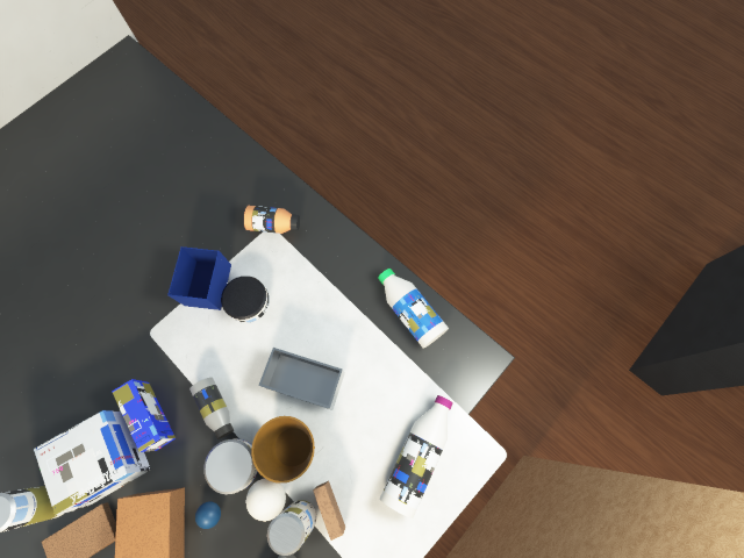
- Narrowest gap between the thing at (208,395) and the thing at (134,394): 63 millimetres
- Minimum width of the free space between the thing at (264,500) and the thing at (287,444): 15 millimetres
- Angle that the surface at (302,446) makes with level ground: 1 deg
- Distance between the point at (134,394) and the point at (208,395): 121 millimetres
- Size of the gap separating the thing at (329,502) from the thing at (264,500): 50 millimetres
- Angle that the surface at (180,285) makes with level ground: 90 deg
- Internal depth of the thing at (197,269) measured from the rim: 72 millimetres
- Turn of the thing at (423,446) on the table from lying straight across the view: 63 deg
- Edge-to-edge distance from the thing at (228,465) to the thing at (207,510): 19 millimetres
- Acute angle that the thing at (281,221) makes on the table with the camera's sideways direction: 6 deg
